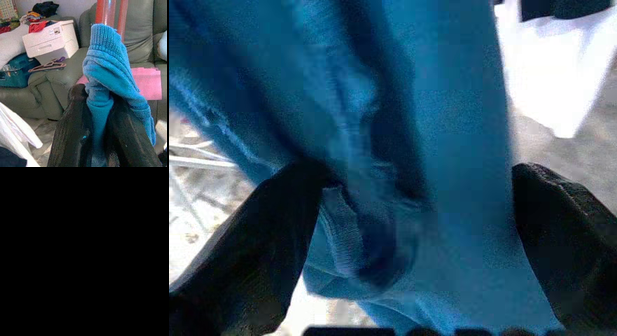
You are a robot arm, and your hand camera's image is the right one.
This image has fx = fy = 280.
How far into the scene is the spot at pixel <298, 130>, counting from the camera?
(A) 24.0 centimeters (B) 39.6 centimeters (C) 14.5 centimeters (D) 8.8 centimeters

D

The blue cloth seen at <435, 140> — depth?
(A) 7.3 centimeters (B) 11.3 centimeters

A

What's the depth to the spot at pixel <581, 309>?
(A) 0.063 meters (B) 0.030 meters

A

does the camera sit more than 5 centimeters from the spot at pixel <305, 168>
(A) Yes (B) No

A

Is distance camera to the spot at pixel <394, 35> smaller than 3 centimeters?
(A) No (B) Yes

A

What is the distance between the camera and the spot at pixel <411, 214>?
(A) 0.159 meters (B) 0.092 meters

B

